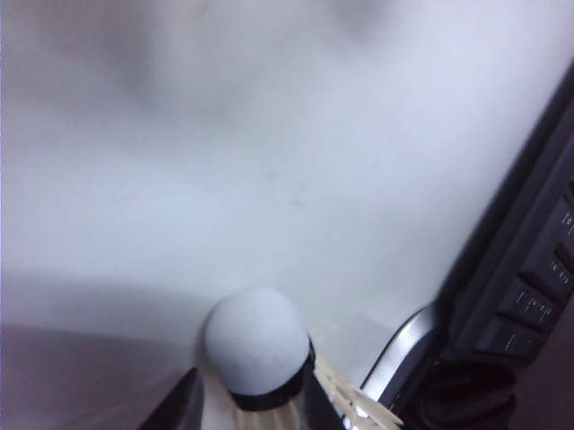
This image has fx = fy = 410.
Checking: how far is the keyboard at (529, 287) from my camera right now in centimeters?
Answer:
18.1 cm
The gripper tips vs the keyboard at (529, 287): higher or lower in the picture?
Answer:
lower
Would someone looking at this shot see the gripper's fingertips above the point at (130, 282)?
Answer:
no
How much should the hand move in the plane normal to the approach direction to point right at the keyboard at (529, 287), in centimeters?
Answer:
11.2 cm to the right and 4.0 cm down
